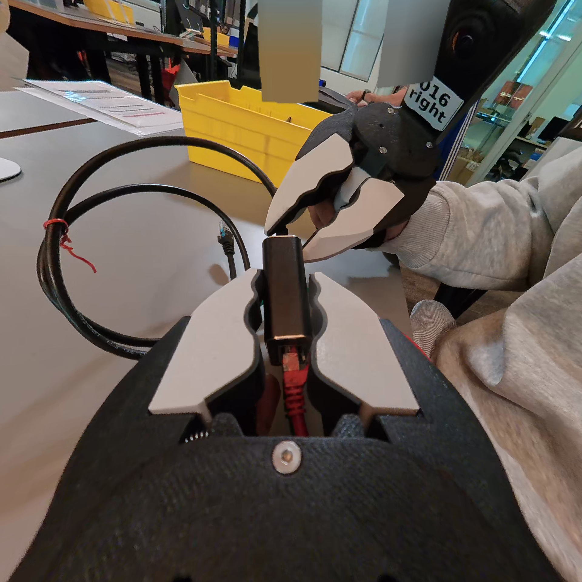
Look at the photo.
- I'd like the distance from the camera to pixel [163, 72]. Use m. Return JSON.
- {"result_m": 2.932}
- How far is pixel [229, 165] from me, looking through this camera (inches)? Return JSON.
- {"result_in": 16.5}
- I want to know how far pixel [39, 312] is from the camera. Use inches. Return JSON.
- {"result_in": 7.1}
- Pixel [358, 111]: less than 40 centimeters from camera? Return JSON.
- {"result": true}
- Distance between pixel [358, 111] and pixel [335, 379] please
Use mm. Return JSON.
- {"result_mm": 199}
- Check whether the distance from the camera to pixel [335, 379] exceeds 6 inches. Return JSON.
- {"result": false}
